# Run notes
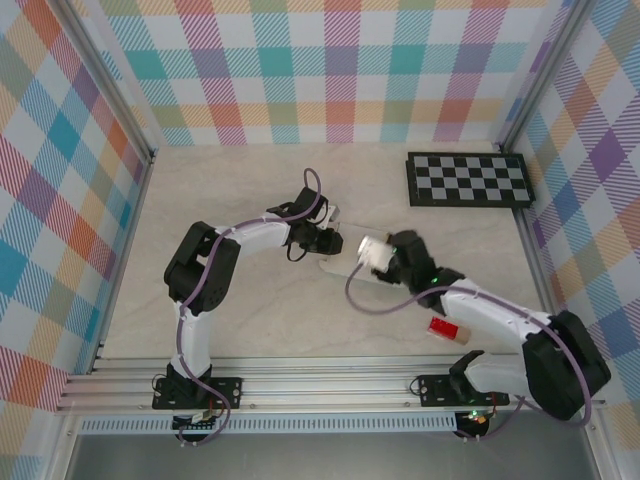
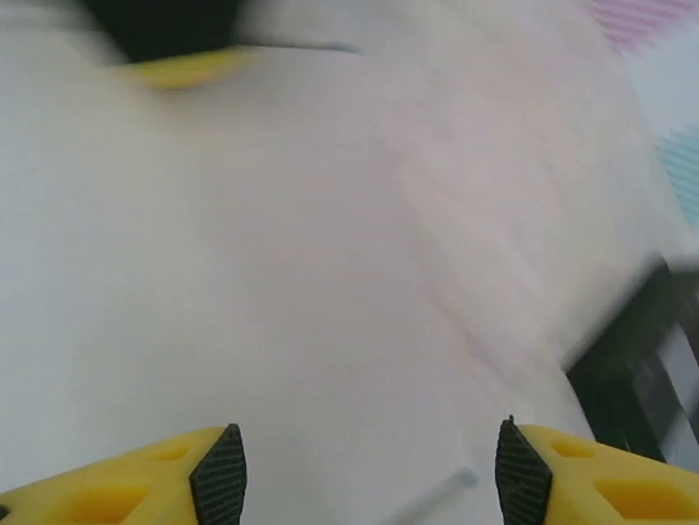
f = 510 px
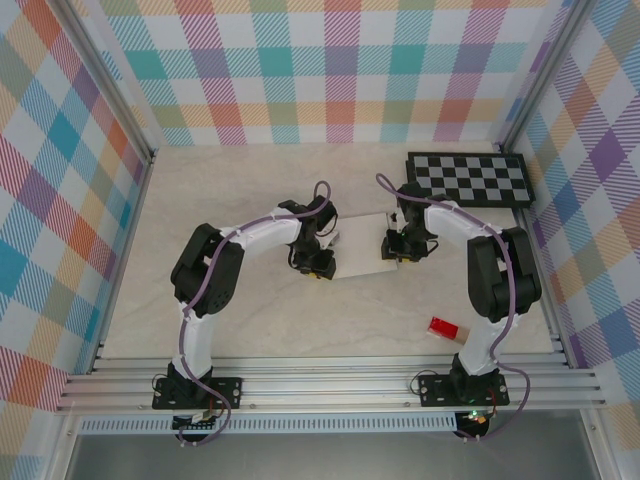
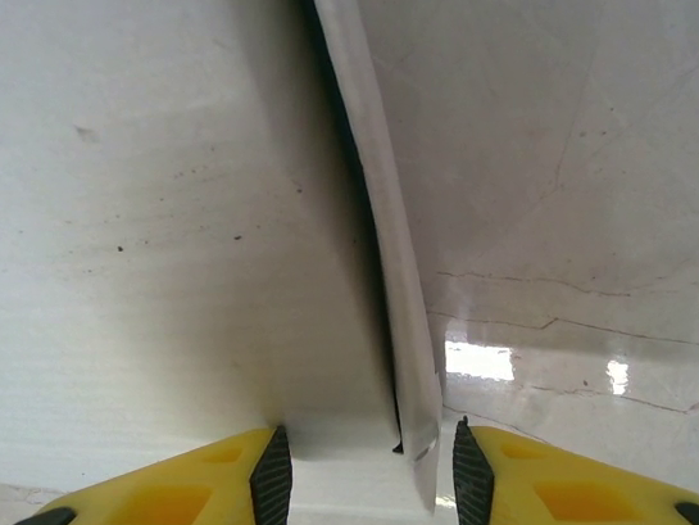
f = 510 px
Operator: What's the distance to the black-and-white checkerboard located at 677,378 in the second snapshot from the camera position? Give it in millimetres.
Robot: 306 millimeters
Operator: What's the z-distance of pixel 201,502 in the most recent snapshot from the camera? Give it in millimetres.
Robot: 70 millimeters
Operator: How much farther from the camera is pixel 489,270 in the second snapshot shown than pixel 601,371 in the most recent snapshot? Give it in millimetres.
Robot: 186 millimeters
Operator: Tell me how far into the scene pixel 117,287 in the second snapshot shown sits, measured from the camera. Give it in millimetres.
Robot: 179 millimeters
